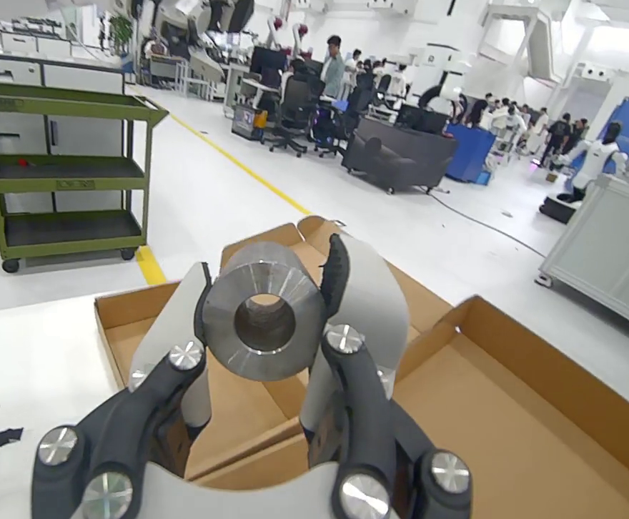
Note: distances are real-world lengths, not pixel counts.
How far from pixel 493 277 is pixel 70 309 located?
2529mm

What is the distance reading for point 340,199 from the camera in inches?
118.80

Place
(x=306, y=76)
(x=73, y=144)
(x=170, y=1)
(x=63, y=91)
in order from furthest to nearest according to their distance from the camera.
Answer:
(x=306, y=76) → (x=73, y=144) → (x=63, y=91) → (x=170, y=1)

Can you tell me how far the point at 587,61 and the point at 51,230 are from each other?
714.5cm

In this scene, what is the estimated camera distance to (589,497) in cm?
32.9

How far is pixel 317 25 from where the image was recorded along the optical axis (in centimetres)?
620.0

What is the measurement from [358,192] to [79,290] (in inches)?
97.86

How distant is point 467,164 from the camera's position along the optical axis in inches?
161.02

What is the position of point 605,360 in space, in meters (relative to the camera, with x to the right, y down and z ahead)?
(1.558, 0.540, 1.978)

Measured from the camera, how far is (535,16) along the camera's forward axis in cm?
471.7

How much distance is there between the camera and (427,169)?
3.35 metres

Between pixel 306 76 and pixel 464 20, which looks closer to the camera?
pixel 306 76

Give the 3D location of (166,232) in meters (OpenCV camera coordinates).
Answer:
(-0.851, -0.161, 1.862)

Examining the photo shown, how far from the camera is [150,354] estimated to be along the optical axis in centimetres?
8.3

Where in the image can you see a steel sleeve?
(263,323)

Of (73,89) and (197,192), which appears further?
(197,192)

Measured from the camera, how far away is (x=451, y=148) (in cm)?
338.3

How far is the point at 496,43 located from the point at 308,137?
3166 mm
